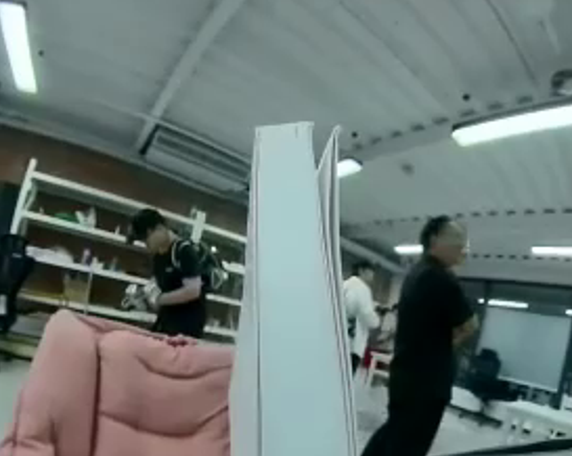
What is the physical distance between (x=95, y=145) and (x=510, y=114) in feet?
13.475

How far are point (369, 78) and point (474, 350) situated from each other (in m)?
4.953

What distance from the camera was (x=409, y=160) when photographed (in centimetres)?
340.6

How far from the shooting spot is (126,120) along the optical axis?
138.11 inches

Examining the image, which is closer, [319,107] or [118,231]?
[319,107]

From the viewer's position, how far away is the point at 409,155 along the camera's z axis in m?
3.335

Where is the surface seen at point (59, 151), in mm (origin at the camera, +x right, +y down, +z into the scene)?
(-2644, -1064, 3381)

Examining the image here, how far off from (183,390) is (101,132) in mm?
3962

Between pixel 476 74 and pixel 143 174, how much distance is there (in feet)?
12.035

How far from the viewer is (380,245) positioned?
5.690 metres

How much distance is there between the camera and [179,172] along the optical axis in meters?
4.192

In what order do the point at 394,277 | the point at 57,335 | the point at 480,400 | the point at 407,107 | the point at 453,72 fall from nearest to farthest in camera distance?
1. the point at 57,335
2. the point at 453,72
3. the point at 407,107
4. the point at 480,400
5. the point at 394,277

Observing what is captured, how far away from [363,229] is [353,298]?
2831 mm

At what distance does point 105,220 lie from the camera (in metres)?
3.416

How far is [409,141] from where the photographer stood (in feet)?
9.792

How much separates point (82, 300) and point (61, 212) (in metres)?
1.114

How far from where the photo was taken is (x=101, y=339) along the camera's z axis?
2.043 ft

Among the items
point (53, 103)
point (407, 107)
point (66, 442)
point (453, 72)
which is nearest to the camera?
point (66, 442)

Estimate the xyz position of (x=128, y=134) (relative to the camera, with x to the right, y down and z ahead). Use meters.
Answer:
(-1.912, -1.247, 3.799)

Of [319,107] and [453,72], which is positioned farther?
[319,107]

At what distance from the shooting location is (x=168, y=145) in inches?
142.54

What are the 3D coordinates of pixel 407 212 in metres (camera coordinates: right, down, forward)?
(1.751, -0.272, 4.615)

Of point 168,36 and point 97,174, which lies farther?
point 97,174
